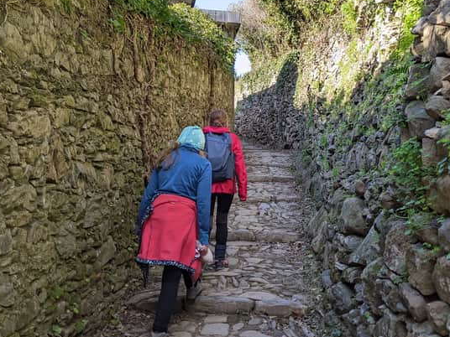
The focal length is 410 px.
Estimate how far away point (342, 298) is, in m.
3.68
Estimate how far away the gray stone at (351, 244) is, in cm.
385.4
